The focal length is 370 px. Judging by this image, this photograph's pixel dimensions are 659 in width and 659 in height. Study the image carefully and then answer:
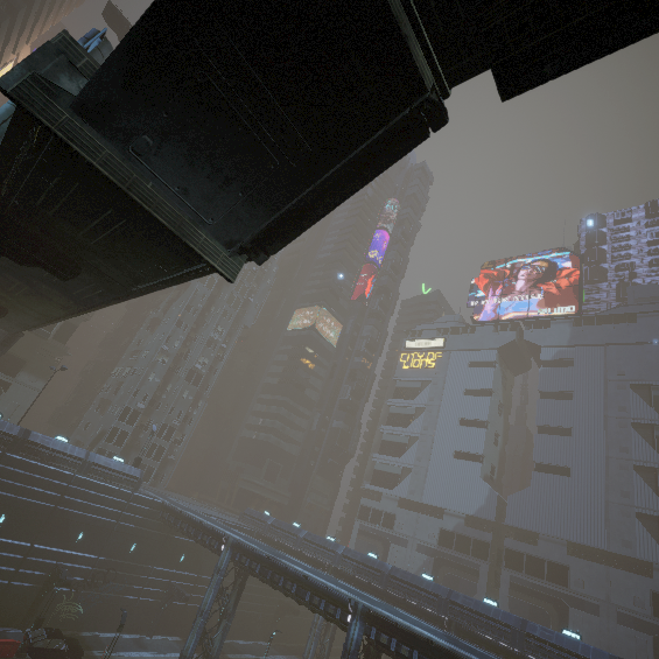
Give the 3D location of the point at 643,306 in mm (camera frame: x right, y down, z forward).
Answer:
(52859, -3950, 63862)

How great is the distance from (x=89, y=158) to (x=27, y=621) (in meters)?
41.6

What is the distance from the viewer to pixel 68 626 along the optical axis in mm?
33153

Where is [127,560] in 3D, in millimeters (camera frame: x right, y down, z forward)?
(-20563, 23462, 37446)

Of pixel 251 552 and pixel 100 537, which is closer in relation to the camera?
pixel 251 552

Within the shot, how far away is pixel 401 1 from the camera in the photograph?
23.5ft

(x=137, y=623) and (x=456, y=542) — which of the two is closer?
(x=137, y=623)

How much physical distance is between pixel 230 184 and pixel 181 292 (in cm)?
5868

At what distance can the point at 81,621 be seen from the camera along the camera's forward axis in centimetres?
3391

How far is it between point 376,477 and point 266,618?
30.7 meters

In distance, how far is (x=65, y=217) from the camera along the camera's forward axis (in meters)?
10.4

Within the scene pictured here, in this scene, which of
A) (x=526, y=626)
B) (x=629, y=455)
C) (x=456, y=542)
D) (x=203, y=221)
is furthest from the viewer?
(x=456, y=542)

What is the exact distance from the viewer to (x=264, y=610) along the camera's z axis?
160 ft

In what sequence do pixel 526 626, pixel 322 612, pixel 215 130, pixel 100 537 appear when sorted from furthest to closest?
pixel 100 537, pixel 526 626, pixel 322 612, pixel 215 130

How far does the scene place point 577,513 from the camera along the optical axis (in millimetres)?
51155

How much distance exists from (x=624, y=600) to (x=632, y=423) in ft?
73.1

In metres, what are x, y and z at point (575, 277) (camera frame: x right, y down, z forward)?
(45.84, -9.81, 70.49)

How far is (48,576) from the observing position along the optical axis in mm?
31991

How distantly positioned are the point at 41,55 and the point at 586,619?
2608 inches

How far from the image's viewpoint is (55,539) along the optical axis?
108 feet

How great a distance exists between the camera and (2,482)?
30.4 m

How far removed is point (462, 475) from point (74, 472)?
55309 mm
